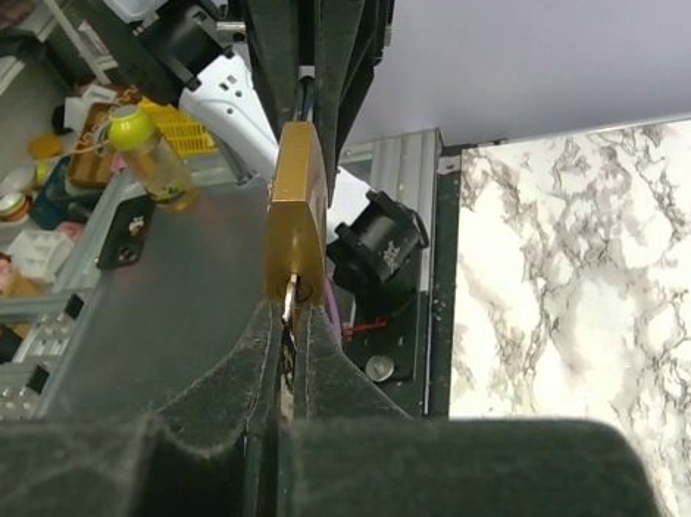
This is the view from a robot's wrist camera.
- farther item, the key at (287, 307) vs point (212, 213): point (212, 213)
- point (480, 323) z distance from camera: 0.612 m
- distance camera to point (327, 492): 0.032 m
- foreground pick, point (468, 78) vs point (381, 221): point (381, 221)
- camera-nearest of point (34, 403) and point (61, 237): point (34, 403)
- the key at (287, 307) / point (381, 221) distance: 0.417 m
